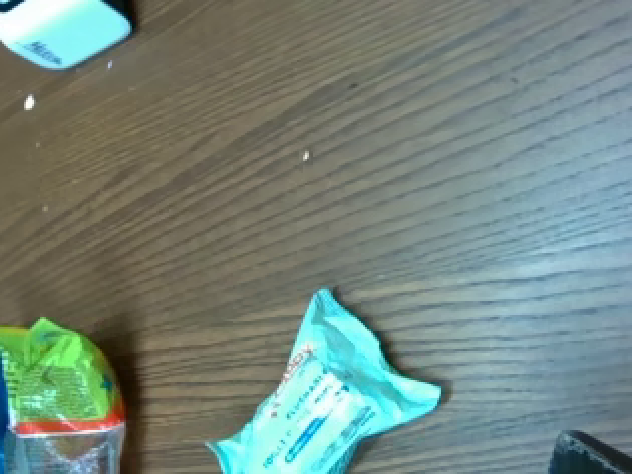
What depth does the camera see point (398, 195) at? ~14.2 inches
What depth does the camera see point (372, 310) at? ~14.3 inches
What depth does the camera see point (305, 127) at? ~15.2 inches
What depth does the camera see point (309, 238) at? ~15.0 inches
What depth does the camera see point (568, 326) at? ~12.6 inches
What depth does the camera see point (151, 388) at? ~16.9 inches
